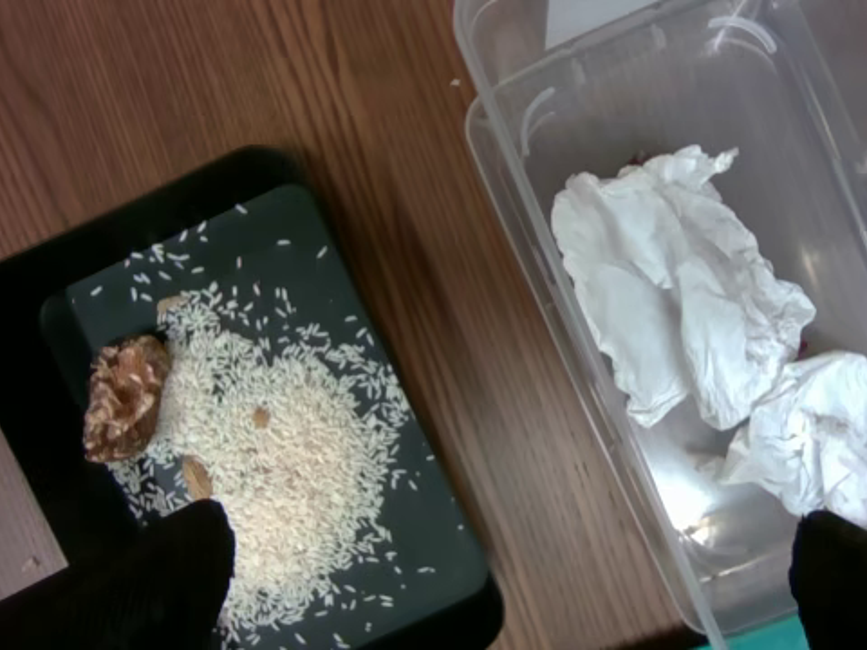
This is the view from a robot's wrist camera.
Looking at this frame, should the TCP go left to align with the black tray at [33, 324]? Write 1 for yes and 0 for no. 1
Still short of the black tray at [33, 324] after the jaws advance 29 cm straight ahead? Write 1 for yes and 0 for no. 0
